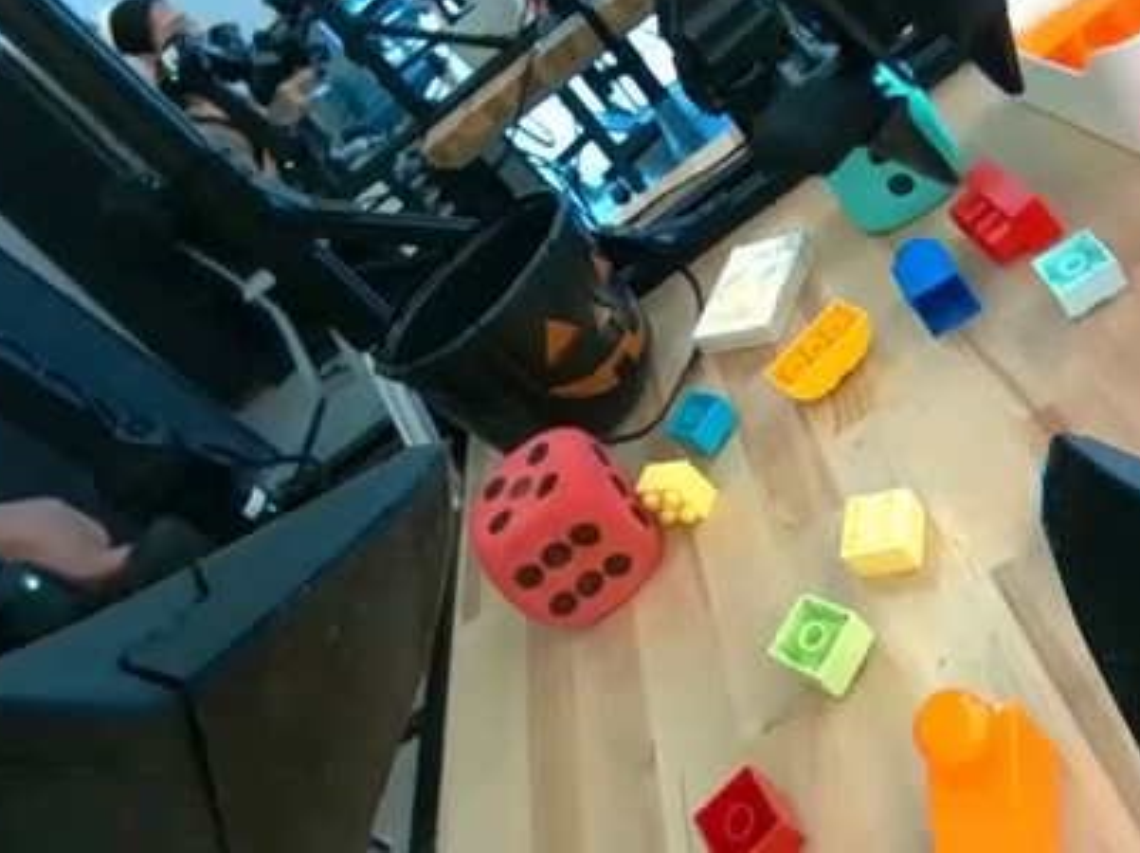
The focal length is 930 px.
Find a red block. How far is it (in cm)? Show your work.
Pixel: (1004, 217)
Edge pixels: (981, 245), (1026, 190)
Size in pixels = sqrt((1026 - 981)^2 + (245 - 190)^2) = 71 px
Physical size ≈ 3.8 cm
Depth = focal length * physical size / size in pixels = 930 * 3.8 / 71 = 49.8 cm
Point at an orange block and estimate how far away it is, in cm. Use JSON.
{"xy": [985, 743], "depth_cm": 29.6}
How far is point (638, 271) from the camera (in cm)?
76.4
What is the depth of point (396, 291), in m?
0.763
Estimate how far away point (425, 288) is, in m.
0.713
